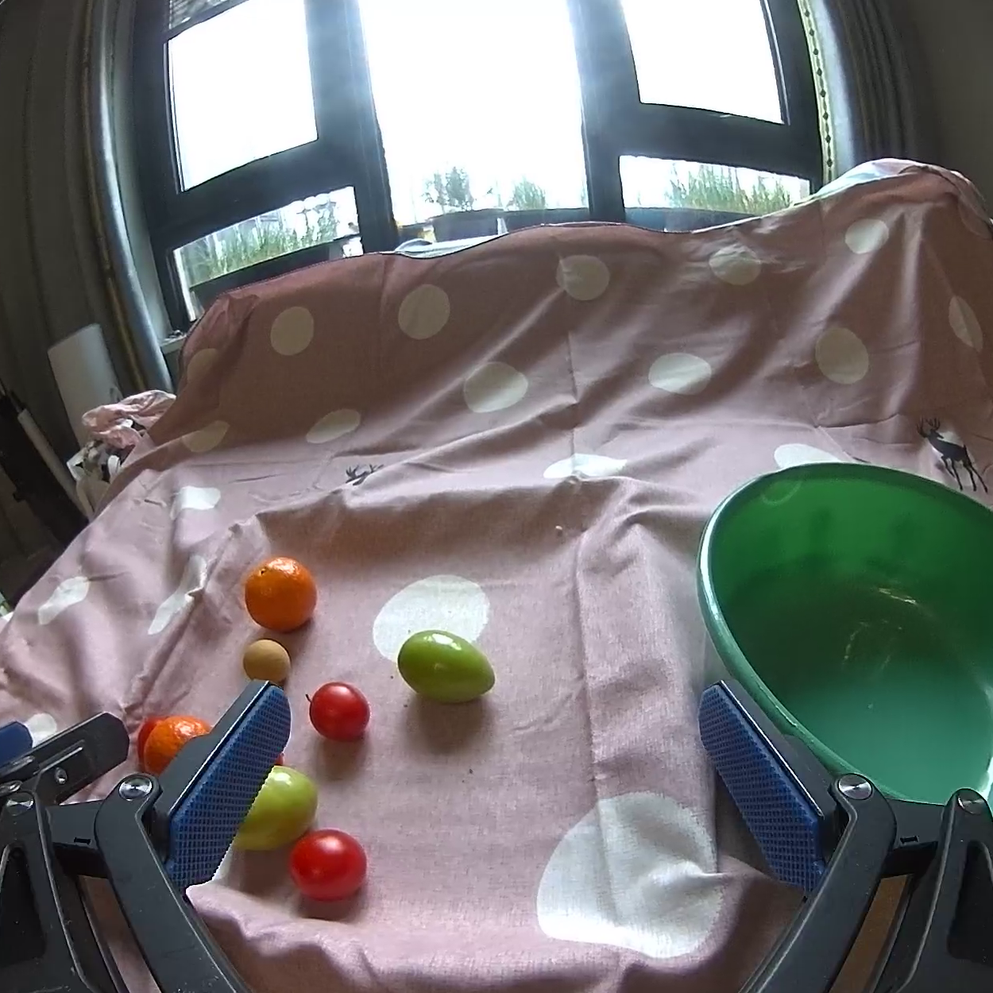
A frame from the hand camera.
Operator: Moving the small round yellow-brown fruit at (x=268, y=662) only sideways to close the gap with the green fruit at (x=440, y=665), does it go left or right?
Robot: right
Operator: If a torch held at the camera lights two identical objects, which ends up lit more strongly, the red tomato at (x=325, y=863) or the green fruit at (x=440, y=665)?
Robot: the red tomato
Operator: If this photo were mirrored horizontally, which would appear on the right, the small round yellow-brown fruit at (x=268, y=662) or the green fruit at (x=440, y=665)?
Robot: the small round yellow-brown fruit
